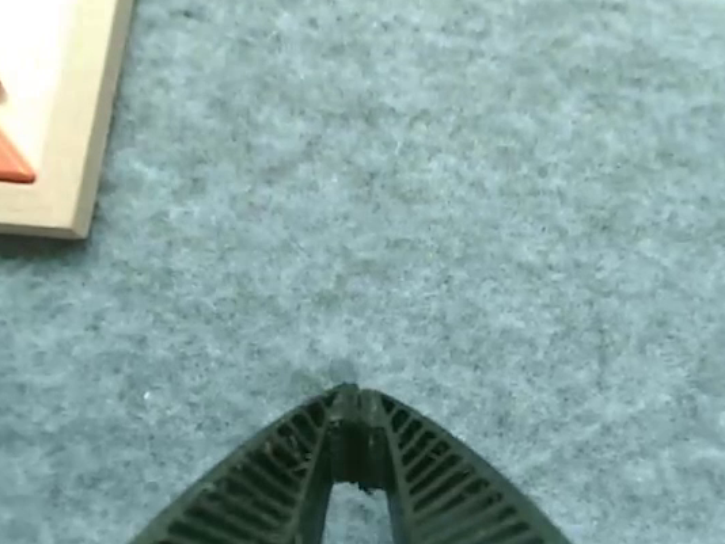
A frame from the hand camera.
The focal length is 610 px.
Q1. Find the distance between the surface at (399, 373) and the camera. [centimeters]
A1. Around 14.3 centimeters.

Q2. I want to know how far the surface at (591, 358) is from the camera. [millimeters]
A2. That's 145 millimeters.

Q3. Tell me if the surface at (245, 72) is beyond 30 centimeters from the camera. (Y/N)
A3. N

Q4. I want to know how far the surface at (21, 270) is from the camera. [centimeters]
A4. Its depth is about 14.7 centimeters.

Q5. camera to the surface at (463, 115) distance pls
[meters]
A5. Maybe 0.159 meters.

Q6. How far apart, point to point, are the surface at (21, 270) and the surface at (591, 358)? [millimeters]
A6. approx 136 millimeters

